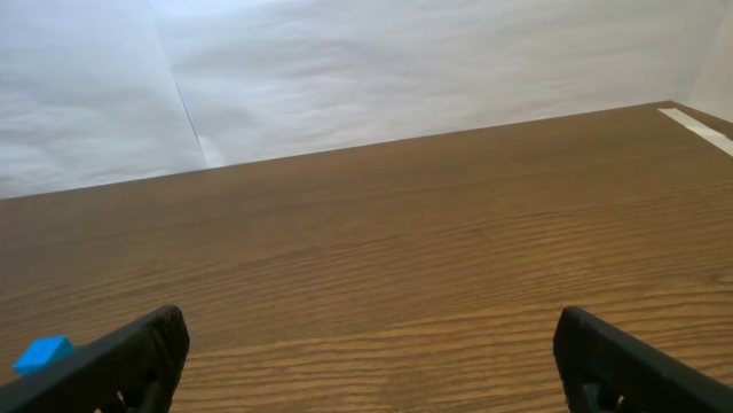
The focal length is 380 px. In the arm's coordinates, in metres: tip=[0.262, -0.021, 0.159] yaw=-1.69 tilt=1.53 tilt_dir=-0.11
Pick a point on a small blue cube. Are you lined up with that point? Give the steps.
Small blue cube: pixel (49, 349)
Going straight down, the gripper lands: below the image
Offset right in the image ≈ -0.281 m
Offset up in the image ≈ 0.128 m
Image right, in the arm's axes = (cos(yaw), sin(yaw)) = (cos(-1.69), sin(-1.69)) = (-0.119, -0.993)
Image up, in the arm's axes = (-sin(yaw), cos(yaw)) = (0.993, -0.119)
Move = offset right · image right + offset up · image up = -0.281 · (-0.119, -0.993) + 0.128 · (0.993, -0.119) = (0.161, 0.264) m
Goal = tip + move = (0.262, -0.021) + (0.161, 0.264) = (0.423, 0.243) m
Distance to move = √(0.161² + 0.264²) = 0.309 m
Lined up (within 0.02 m)? 0.309 ≥ 0.02, so no
